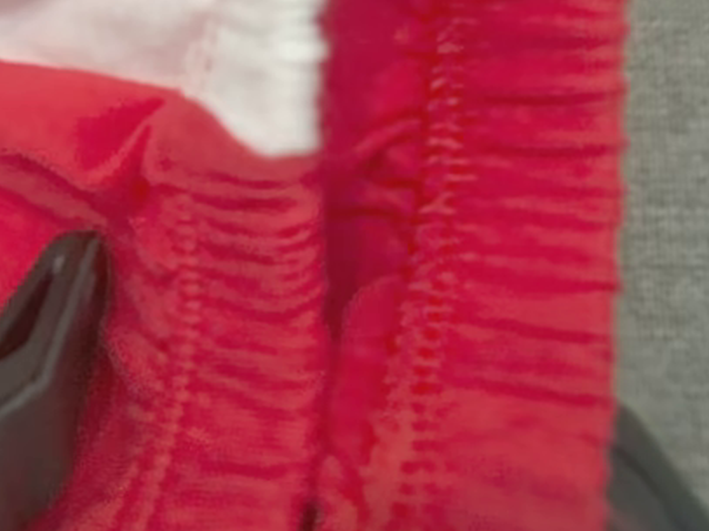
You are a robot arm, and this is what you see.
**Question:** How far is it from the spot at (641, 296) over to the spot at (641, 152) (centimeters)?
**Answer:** ~1.7 cm.

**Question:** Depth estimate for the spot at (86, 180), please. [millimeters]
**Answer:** ~94 mm.

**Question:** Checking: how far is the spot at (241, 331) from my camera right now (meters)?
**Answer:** ~0.081 m.

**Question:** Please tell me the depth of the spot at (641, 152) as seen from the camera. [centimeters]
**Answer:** ~10.2 cm.

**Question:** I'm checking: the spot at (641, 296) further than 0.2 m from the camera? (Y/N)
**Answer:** N.

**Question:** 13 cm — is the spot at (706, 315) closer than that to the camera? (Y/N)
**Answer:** Y.

